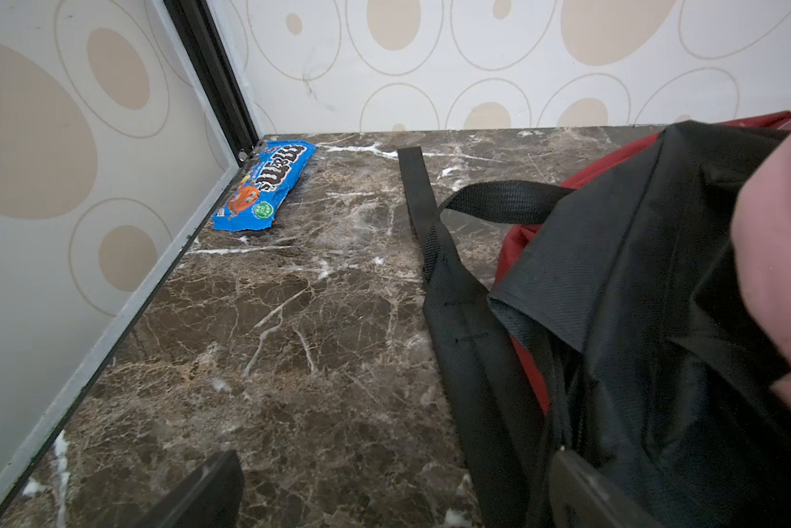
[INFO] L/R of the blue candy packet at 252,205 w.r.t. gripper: left
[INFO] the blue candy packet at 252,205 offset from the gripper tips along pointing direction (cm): 21.9
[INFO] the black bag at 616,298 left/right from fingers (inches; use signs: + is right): +3.8
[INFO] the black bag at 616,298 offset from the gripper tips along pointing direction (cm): 6.0
